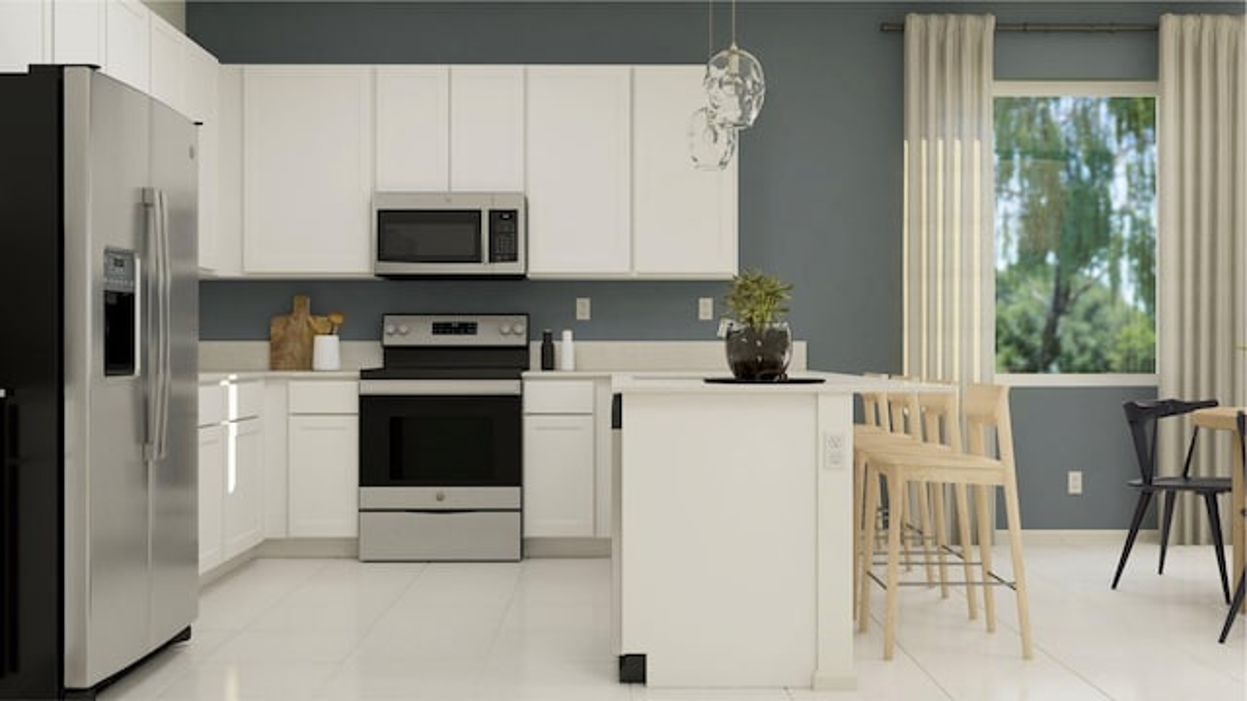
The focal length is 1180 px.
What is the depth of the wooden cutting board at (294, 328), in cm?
603.1
